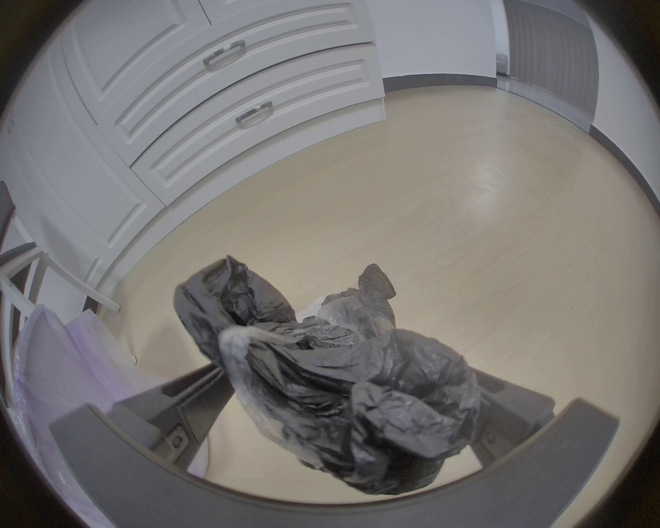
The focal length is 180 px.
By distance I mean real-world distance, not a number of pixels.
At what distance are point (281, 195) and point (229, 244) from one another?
15.8 cm

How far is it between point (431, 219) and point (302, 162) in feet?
1.24

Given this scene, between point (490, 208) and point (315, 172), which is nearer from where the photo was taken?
point (490, 208)

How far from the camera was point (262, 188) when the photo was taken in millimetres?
436

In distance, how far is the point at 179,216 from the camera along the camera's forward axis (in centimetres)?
50.4

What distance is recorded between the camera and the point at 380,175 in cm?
32.5

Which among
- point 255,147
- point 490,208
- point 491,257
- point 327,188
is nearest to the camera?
point 491,257

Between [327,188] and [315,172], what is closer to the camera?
[327,188]

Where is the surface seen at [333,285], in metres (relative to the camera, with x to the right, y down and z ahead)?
(0.005, 0.027, 0.226)

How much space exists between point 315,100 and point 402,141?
0.879 feet

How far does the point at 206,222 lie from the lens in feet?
1.46

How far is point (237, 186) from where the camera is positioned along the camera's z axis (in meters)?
0.51

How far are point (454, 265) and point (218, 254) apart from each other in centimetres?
41.3

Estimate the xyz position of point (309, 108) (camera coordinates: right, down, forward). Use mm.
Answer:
(-58, -443, 404)

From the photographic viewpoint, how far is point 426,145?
352 millimetres

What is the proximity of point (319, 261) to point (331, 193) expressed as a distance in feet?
0.52

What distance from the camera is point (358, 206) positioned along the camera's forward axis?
11.48 inches

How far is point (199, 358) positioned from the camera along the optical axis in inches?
8.72

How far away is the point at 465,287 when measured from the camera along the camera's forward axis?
176 millimetres

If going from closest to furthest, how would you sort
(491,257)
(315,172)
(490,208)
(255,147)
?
(491,257)
(490,208)
(315,172)
(255,147)

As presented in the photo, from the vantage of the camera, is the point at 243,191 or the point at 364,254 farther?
the point at 243,191

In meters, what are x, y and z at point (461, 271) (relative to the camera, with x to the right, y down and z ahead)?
(0.160, 0.008, 0.186)

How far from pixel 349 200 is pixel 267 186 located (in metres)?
0.25
